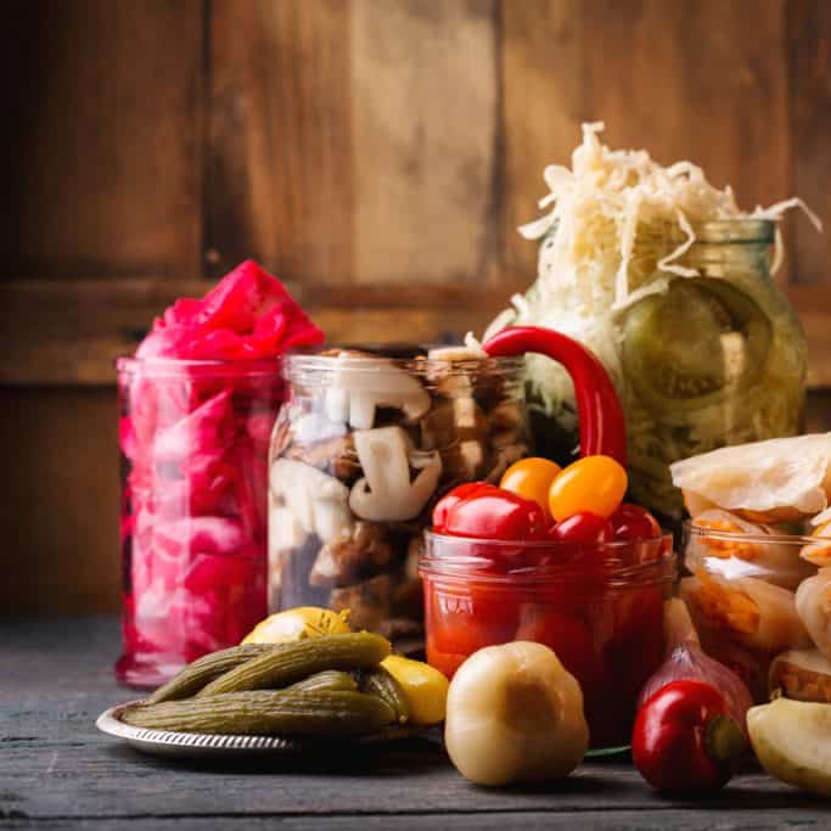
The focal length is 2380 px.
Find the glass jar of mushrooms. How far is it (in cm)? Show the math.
Location: (380, 472)
Endpoints: (303, 605), (450, 348)
Apparent size = √((450 − 303)² + (605 − 348)²) = 296 px
Actual size ≈ 13.3 cm
Distance from the camera = focal length × actual size / apparent size = 2380 × 13.3 / 296 = 106.9 cm
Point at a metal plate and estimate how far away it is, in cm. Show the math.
Location: (219, 741)
Endpoints: (95, 724), (424, 734)
Apparent size = √((424 − 95)² + (734 − 724)²) = 329 px
Actual size ≈ 13.3 cm
Distance from the camera = focal length × actual size / apparent size = 2380 × 13.3 / 329 = 96.2 cm
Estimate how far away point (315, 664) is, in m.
0.98
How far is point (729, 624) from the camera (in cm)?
102.1
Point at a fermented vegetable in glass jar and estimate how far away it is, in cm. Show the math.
Location: (660, 312)
Endpoints: (588, 124), (716, 447)
Apparent size = √((716 − 588)² + (447 − 124)²) = 347 px
Actual size ≈ 16.8 cm
Distance from the camera = focal length × actual size / apparent size = 2380 × 16.8 / 347 = 115.2 cm
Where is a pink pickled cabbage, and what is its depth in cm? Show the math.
Location: (200, 470)
Endpoints: (166, 675), (241, 264)
Apparent size = √((241 − 166)² + (675 − 264)²) = 418 px
Actual size ≈ 19.9 cm
Distance from the camera = focal length × actual size / apparent size = 2380 × 19.9 / 418 = 113.3 cm
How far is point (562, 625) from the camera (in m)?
0.99
